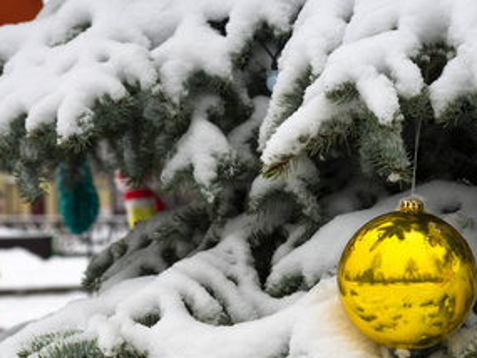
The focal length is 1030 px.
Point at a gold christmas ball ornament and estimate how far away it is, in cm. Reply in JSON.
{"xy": [407, 278], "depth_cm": 69.5}
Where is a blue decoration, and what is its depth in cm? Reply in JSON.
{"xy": [77, 196], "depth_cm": 149.9}
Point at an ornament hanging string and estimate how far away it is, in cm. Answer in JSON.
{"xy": [415, 158], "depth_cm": 72.9}
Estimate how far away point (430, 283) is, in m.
0.69
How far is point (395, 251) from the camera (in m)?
0.70
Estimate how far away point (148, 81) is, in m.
0.80
